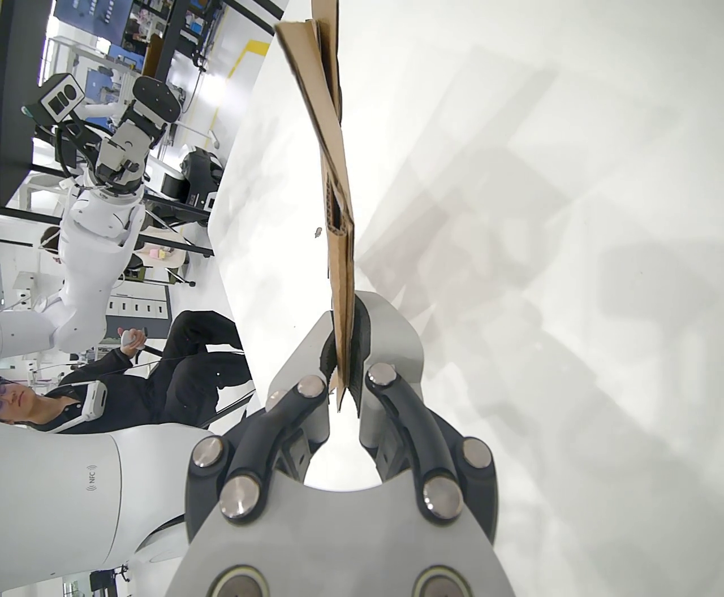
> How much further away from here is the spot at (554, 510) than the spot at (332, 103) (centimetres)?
7.2 centimetres
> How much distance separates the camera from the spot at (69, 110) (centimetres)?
32.5 centimetres
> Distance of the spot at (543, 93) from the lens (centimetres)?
15.4 centimetres
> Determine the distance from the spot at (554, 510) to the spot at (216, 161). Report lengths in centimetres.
279.9 centimetres
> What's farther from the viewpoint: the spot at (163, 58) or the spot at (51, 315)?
the spot at (163, 58)
